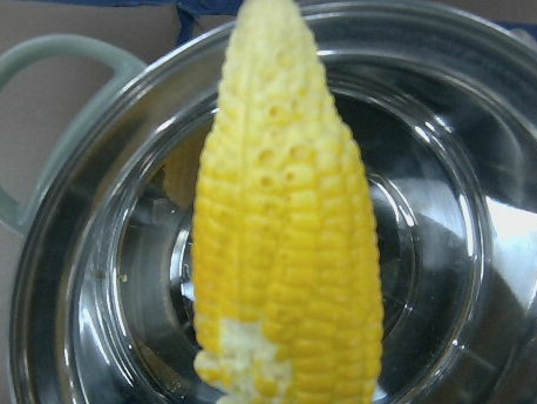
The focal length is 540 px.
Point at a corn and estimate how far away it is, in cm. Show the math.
Position in the image: (287, 278)
Endpoints: (193, 251), (376, 246)
Span in pixels = √((376 − 193)² + (251 − 246)²) = 183 px
Real span ≈ 4.5 cm
Depth = focal length × real span ÷ span in pixels = 540 × 4.5 ÷ 183 = 13.3 cm
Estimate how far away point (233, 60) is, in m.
0.12
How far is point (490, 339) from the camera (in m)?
0.27
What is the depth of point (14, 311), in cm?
17.6
